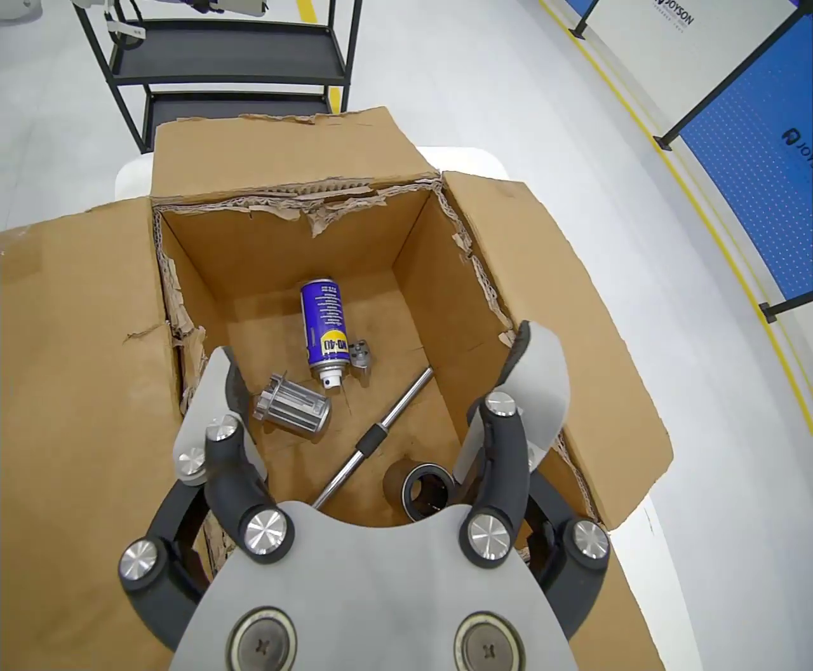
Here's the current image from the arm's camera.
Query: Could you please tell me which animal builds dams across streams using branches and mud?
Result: The beaver
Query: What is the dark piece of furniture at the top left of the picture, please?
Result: A black shelf rack
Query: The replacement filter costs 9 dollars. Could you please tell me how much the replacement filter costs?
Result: The replacement filter costs 9 dollars.
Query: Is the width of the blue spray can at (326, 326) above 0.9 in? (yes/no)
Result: Yes.
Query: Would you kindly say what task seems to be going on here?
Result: Picking items from a bin
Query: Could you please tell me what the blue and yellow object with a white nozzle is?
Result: It is a WD-40 spray can.
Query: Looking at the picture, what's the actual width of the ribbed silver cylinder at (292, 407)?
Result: About 1.6 in.
